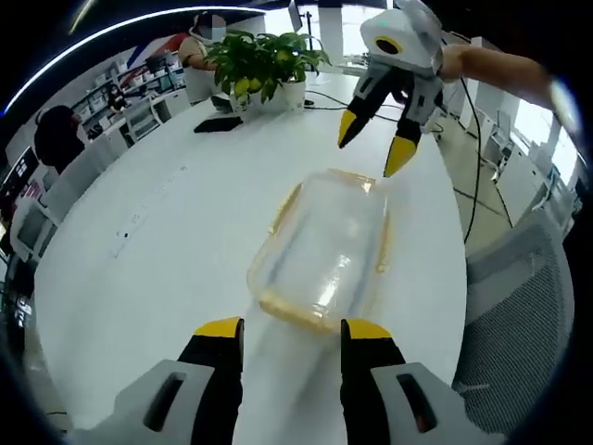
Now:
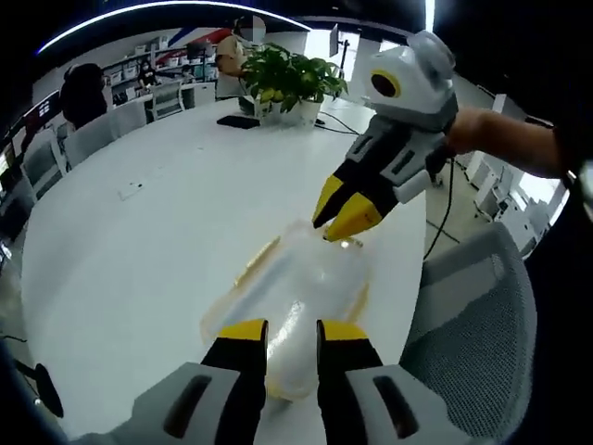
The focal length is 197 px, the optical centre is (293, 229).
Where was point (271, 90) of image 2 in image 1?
[244, 80]
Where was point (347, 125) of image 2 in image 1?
[336, 98]
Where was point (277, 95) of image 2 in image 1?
[253, 84]
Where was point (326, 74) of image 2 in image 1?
[302, 48]
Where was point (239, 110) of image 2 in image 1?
[215, 111]
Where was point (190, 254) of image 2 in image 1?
[203, 322]
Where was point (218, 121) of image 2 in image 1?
[195, 130]
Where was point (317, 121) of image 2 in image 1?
[305, 103]
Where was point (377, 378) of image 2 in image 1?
on the gripper
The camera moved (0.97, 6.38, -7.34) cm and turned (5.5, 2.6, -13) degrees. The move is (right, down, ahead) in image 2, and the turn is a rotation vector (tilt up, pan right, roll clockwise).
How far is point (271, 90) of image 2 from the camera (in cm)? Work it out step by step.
In image 1: (244, 80)
Lens distortion: too large to triangulate
Depth by eye ≈ 53.4 cm
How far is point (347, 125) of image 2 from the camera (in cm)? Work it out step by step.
In image 1: (336, 98)
Lens distortion: too large to triangulate
Depth by eye ≈ 81.2 cm
